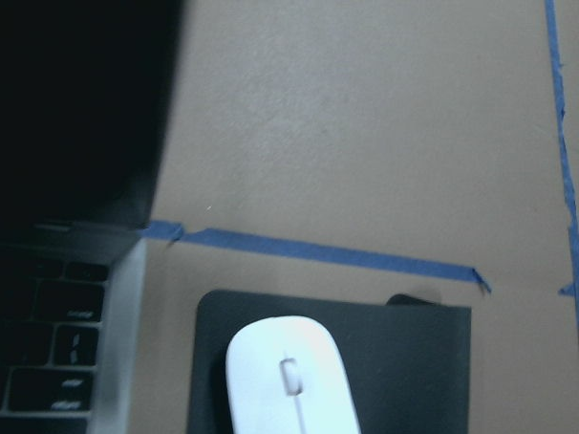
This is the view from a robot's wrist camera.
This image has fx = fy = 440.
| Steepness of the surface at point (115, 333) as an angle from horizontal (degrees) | 8 |
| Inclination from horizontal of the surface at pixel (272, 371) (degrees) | 6 |
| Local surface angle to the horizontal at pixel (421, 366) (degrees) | 17 |
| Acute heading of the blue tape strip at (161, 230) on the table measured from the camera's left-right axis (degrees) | 5 |
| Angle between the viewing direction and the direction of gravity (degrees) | 26 |
